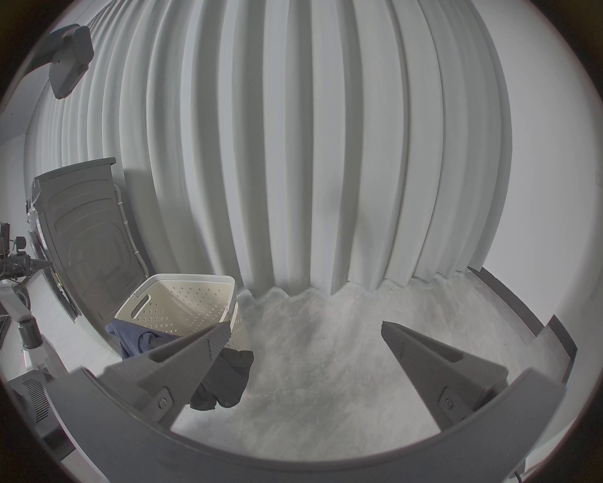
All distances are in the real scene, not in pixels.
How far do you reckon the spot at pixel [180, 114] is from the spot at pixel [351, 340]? Just about 128.9cm.
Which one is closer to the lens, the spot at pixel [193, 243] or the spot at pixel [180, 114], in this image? The spot at pixel [180, 114], by the look of it.
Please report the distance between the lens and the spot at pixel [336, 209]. Roughly 66.6cm from the viewpoint.
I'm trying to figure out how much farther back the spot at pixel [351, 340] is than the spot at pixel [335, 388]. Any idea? 18.2cm farther.
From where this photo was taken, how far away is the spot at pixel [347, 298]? Close to 86.8cm.
